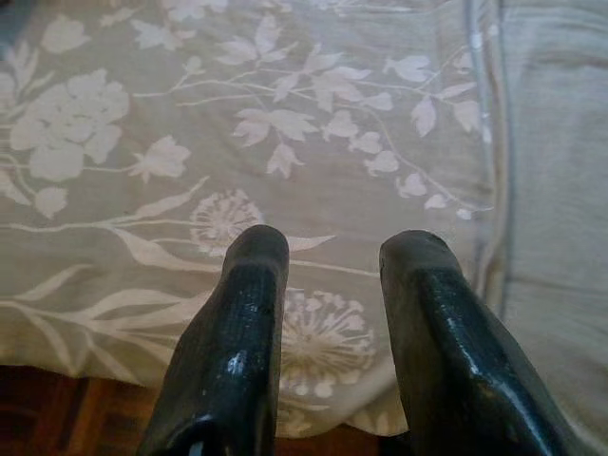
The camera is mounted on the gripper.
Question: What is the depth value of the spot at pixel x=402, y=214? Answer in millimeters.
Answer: About 282 mm

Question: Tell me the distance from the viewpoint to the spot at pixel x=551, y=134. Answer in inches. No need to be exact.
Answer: About 12 in

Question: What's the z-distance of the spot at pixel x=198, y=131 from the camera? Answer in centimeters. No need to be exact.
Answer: About 32 cm

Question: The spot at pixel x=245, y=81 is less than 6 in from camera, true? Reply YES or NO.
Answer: NO

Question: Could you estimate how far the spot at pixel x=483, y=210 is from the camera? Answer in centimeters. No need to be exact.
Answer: About 27 cm

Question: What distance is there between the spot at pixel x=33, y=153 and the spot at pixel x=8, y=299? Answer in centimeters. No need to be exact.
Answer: About 13 cm

